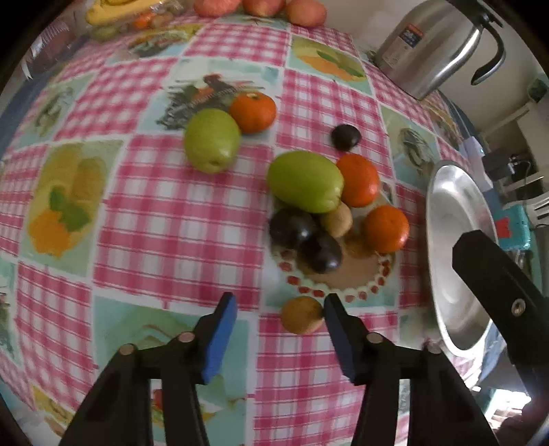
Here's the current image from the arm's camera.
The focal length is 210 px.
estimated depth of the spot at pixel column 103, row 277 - 10.8 cm
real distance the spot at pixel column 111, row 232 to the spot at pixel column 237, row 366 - 12.9 cm
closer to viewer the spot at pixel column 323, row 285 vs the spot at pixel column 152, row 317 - the spot at pixel column 152, row 317
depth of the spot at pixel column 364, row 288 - 15.5 cm
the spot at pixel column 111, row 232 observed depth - 11.5 cm
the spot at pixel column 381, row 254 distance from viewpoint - 16.4 cm
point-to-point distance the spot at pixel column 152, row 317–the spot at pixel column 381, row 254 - 18.1 cm
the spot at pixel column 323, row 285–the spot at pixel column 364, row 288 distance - 3.7 cm
